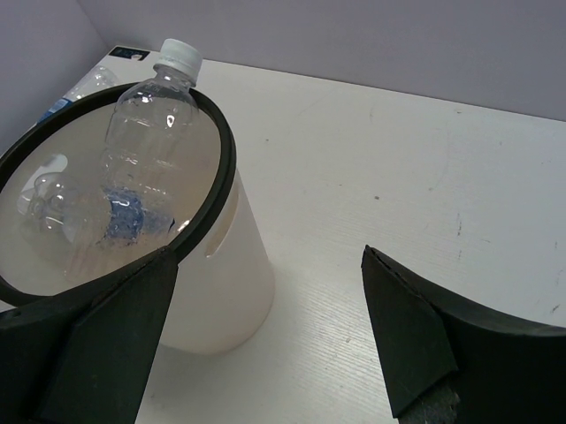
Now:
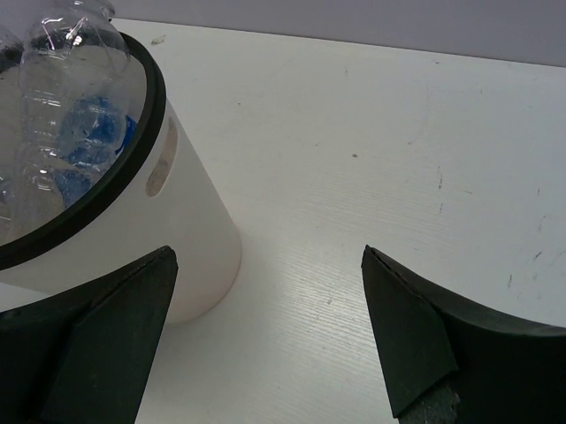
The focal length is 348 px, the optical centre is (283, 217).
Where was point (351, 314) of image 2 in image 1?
[369, 355]
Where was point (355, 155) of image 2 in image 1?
[377, 198]
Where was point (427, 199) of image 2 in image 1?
[446, 245]
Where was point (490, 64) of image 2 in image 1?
[510, 117]
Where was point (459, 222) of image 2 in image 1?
[477, 270]
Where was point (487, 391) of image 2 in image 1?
on the gripper
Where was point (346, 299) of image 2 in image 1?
[364, 338]
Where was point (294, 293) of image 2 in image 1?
[313, 329]
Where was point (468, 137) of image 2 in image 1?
[487, 187]
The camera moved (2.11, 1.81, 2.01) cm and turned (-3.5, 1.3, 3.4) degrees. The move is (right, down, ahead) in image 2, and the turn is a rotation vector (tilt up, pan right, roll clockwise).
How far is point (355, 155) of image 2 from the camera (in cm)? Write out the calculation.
Match in image 1: (377, 198)
Lens distortion: small
Without the rotation = (377, 198) rotated by (3.5, -1.3, -3.4) degrees = (367, 171)
Shift in y = 171 − 155 = 16 px
Pixels from centre = 171 − 217 = -46 px
Depth = (focal length × move down − pixels from centre × move ahead) / shift = (348 × 1.81 − (-46) × 2.01) / 16 = (629.88 − (-92.46)) / 16 = 722.34 / 16 = 45.1 cm
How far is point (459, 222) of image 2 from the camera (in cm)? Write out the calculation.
Match in image 1: (477, 270)
Lens distortion: small
Without the rotation = (477, 270) rotated by (3.5, -1.3, -3.4) degrees = (468, 237)
Shift in y = 237 − 222 = 15 px
Pixels from centre = 237 − 217 = 20 px
Depth = (focal length × move down − pixels from centre × move ahead) / shift = (348 × 1.81 − 20 × 2.01) / 15 = (629.88 − 40.2) / 15 = 589.68 / 15 = 39.3 cm
